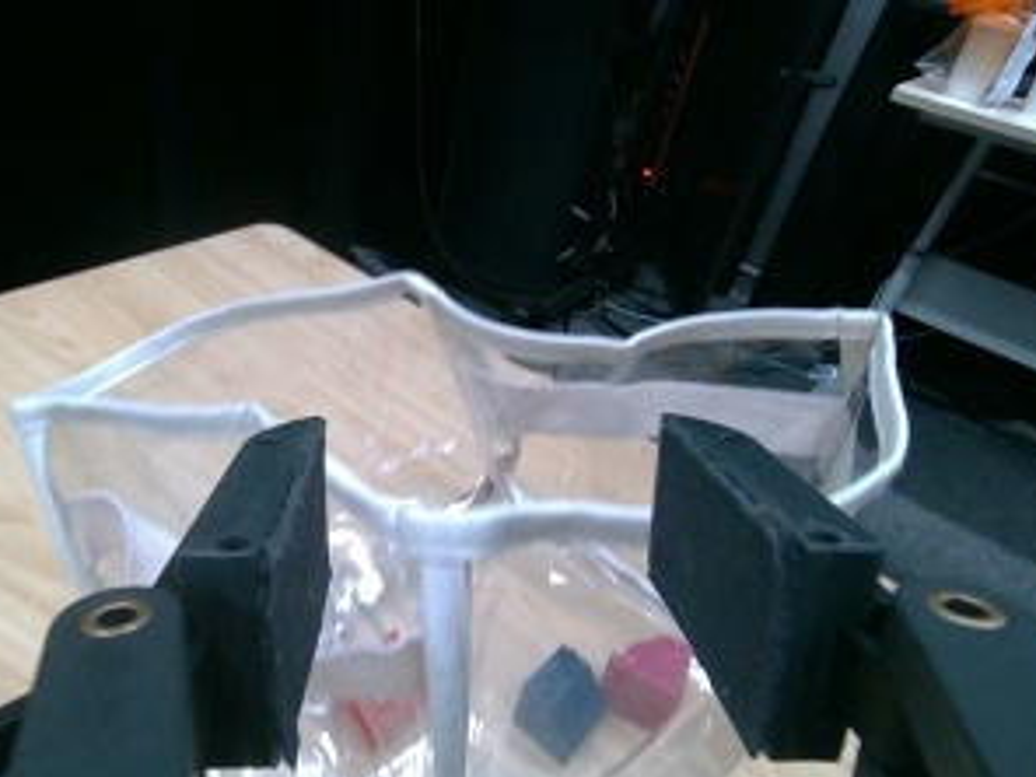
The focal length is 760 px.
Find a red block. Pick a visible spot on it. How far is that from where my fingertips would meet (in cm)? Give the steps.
Where the fingertips would meet: at (489, 465), depth: about 11.2 cm
Red block: at (645, 680), depth: about 33.8 cm
Forward = object depth - fingertip depth = 33.8 - 11.2 = 22.6 cm
Right of the fingertips: about 8.7 cm
Down from the fingertips: about 10.9 cm
Distance = sqrt(forward^2 + right^2 + down^2) = sqrt(22.6^2 + 8.7^2 + 10.9^2) = 26.6 cm
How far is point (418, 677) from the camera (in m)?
0.186
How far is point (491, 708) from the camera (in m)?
0.348
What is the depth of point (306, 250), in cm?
67.1
